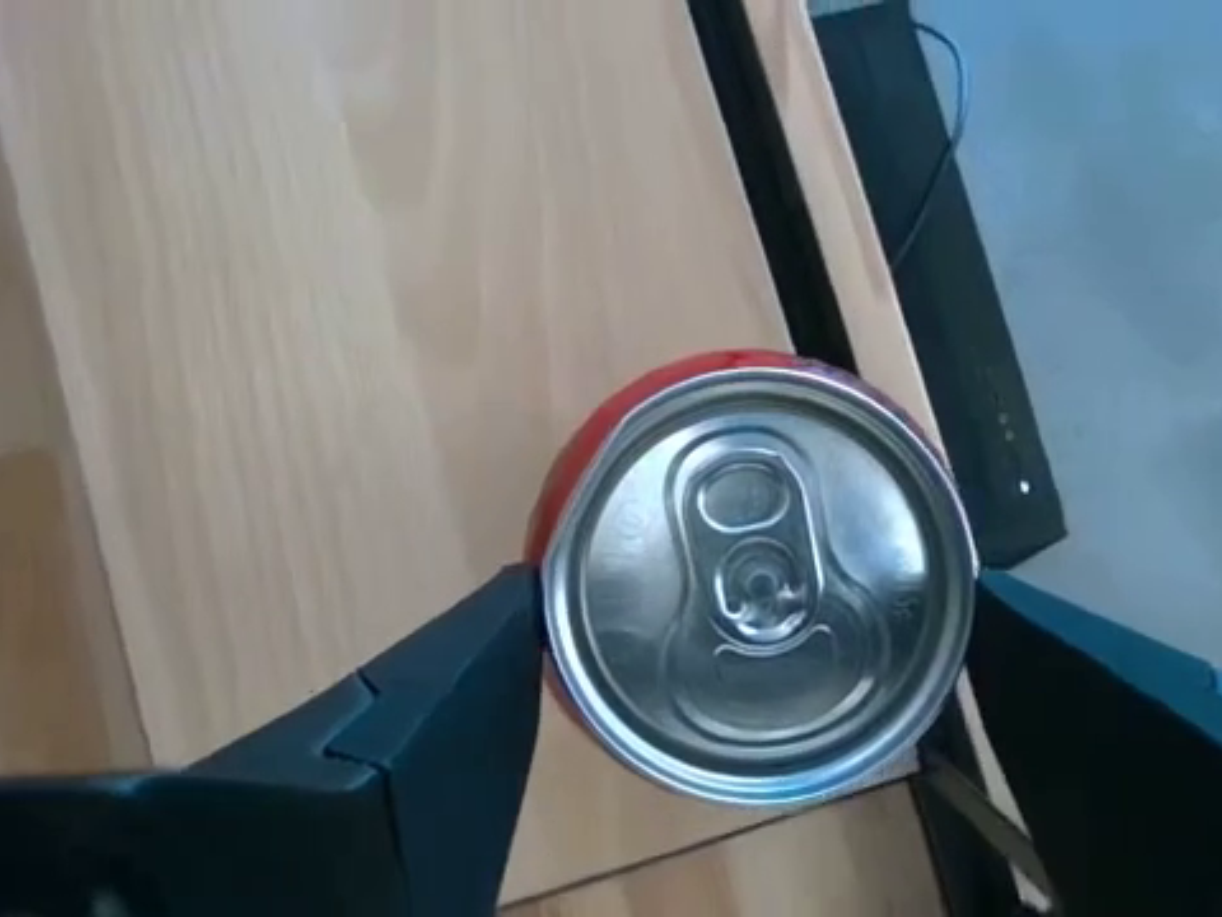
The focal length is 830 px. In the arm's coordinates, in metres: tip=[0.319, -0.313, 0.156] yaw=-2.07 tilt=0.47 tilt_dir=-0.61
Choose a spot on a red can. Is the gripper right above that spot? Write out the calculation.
Red can: at (754, 599)
Where the gripper would land: (774, 601)
Offset right in the picture ≈ -0.004 m
Offset up in the picture ≈ 0.001 m
Picture right, in the arm's axes = (cos(yaw), sin(yaw)) = (cos(-2.07), sin(-2.07)) = (-0.479, -0.878)
Picture up, in the arm's axes = (-sin(yaw), cos(yaw)) = (0.878, -0.479)
Move = offset right * picture right + offset up * picture up = -0.004 * (-0.479, -0.878) + 0.001 * (0.878, -0.479) = (0.003, 0.003) m
Goal = tip + move = (0.319, -0.313) + (0.003, 0.003) = (0.322, -0.310) m
Length of the move = sqrt(0.003^2 + 0.003^2) = 0.004 m
Lined up (within 0.02 m)? 0.004 < 0.02, so yes
